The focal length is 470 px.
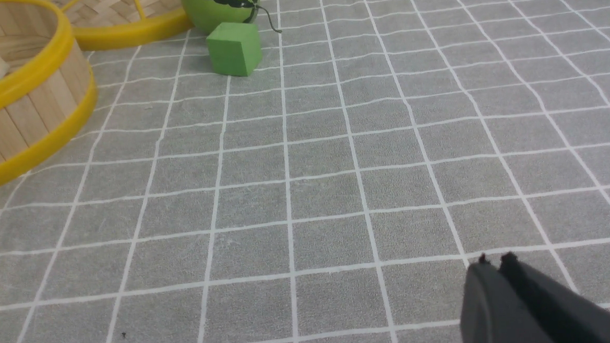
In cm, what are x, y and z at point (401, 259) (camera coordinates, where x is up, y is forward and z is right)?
(-5.1, 27.2, 5.6)

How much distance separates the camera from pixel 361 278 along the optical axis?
0.27 m

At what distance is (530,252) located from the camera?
0.27m

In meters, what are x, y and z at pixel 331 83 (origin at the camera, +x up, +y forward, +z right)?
(0.078, 0.419, 0.023)

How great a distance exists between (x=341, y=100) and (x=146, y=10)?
0.26 m

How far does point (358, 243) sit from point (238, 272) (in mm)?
74

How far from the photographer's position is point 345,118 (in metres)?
0.38

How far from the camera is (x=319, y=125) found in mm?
375

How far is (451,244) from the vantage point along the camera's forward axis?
277mm

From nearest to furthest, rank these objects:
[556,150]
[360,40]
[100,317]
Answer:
[100,317] < [556,150] < [360,40]

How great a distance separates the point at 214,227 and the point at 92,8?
34.9 cm

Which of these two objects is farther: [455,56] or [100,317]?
[455,56]

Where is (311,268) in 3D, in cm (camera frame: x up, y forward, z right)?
(-5.7, 27.4, 0.4)

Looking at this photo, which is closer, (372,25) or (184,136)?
(184,136)

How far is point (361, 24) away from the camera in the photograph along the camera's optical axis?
49.6 centimetres

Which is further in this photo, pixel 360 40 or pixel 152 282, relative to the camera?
pixel 360 40

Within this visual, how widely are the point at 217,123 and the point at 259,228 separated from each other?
0.400 feet

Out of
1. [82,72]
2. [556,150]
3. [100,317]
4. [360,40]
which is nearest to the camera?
[100,317]

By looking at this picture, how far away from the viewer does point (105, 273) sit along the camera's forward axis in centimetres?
28.5

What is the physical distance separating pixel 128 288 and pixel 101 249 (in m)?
0.04

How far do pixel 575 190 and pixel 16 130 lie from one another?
1.260 feet

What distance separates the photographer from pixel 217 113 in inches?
15.63

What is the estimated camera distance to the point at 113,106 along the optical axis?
41.7cm
